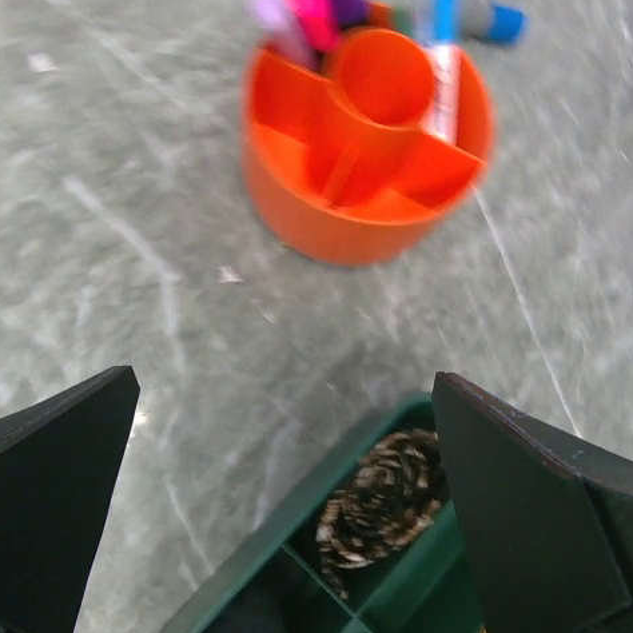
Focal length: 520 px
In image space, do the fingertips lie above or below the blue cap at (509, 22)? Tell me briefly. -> In the photo, the fingertips are below the blue cap at (509, 22).
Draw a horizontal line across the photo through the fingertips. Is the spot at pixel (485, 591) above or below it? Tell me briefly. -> In the photo, the spot at pixel (485, 591) is below the fingertips.
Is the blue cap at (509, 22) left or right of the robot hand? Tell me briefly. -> Hmm, right.
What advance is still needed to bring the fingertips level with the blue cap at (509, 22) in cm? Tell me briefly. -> 38.1 centimeters.
